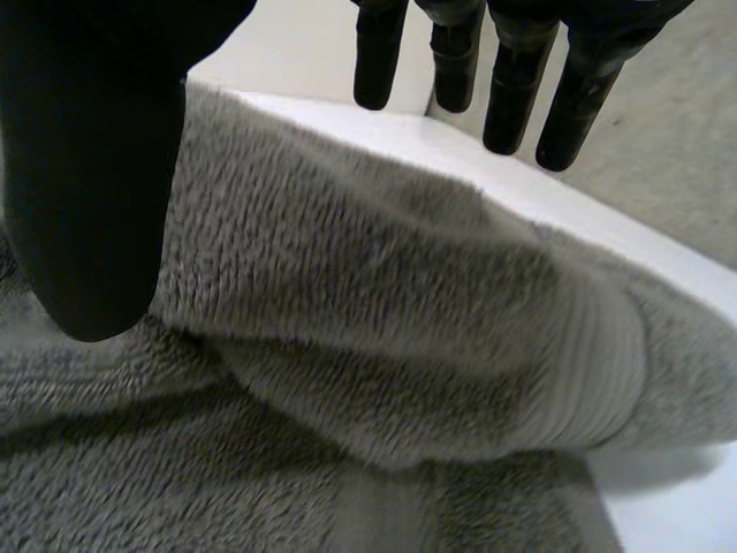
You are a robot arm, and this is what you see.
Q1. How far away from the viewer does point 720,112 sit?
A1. approx. 494 mm

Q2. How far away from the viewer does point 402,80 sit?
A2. approx. 800 mm

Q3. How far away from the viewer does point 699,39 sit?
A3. approx. 505 mm

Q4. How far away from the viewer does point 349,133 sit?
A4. approx. 592 mm

